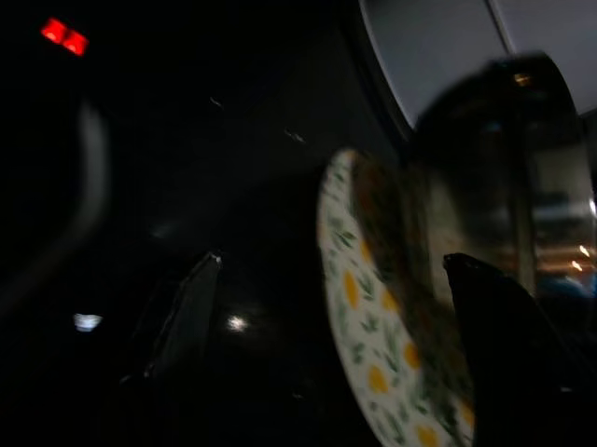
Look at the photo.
In this image, which is closer: the spot at (189, 358) or the spot at (343, 229)?
A. the spot at (343, 229)
B. the spot at (189, 358)
B.
In this image, which is closer: the spot at (400, 345) or the spot at (166, 367)?
A. the spot at (166, 367)
B. the spot at (400, 345)
A.
In this image, which is closer: the spot at (405, 365) or the spot at (173, 283)?
A. the spot at (405, 365)
B. the spot at (173, 283)
B.
Determine the distance from the spot at (400, 345) to the spot at (405, 365).
A. 2.4 centimeters
B. 1.1 centimeters
B.
For this image, determine the depth of the spot at (348, 325).
A. 39.2 centimeters
B. 17.9 centimeters
C. 86.0 centimeters
B.
